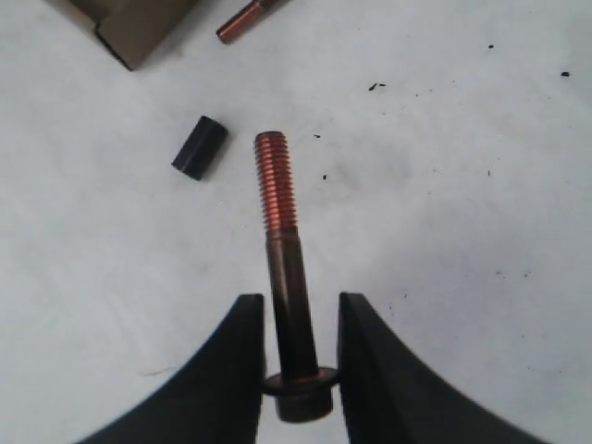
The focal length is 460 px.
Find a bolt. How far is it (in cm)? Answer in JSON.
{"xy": [278, 203], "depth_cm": 11.8}
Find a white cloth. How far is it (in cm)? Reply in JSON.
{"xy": [462, 184], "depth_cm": 25.9}
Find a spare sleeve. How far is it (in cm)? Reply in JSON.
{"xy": [200, 146], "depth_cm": 24.3}
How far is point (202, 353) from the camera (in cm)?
8.6
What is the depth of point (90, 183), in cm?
25.4
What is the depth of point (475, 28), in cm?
26.5
